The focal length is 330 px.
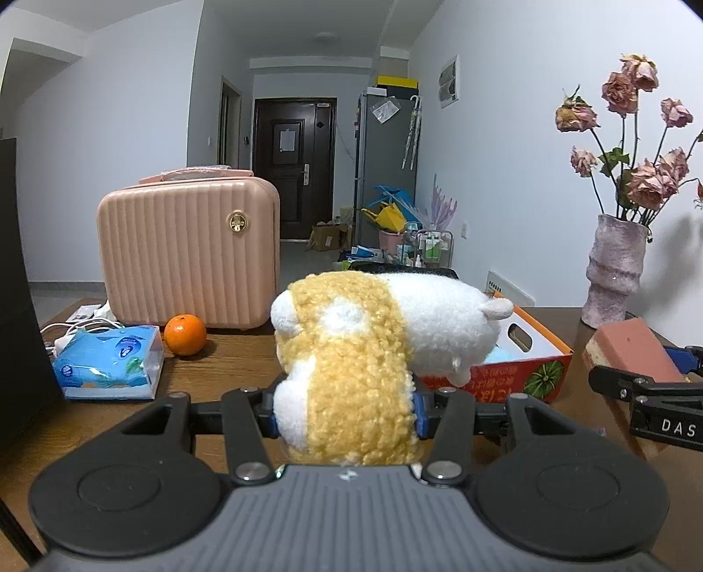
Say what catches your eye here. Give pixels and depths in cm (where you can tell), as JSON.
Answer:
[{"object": "pink suitcase", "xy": [189, 259], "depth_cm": 43.8}, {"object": "open red cardboard box", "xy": [536, 373], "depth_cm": 31.9}, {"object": "dark panel", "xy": [18, 285]}, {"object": "blue tissue pack", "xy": [109, 363], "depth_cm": 29.7}]

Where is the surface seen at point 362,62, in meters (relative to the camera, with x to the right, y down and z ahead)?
(0.167, -3.117, 3.626)

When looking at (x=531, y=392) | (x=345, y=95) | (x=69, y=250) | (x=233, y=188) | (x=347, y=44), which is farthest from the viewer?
(x=345, y=95)

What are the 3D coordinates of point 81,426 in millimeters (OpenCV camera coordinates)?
(-300, 148, 253)

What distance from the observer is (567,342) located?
1.636 feet

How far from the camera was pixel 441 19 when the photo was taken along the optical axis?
1.83 meters

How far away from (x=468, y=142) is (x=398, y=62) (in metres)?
2.10

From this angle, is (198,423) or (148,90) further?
(148,90)

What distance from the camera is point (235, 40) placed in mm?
2749

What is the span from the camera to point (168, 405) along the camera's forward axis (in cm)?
8.4

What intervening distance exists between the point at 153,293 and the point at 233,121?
379.5 cm

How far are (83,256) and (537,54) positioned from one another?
371.4cm

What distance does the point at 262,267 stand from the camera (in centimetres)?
45.9

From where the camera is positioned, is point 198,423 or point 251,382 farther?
point 251,382

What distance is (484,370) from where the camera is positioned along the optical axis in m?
0.31

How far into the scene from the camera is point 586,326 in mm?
565

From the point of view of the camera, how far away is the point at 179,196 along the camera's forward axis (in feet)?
1.33

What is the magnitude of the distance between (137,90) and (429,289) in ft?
10.15
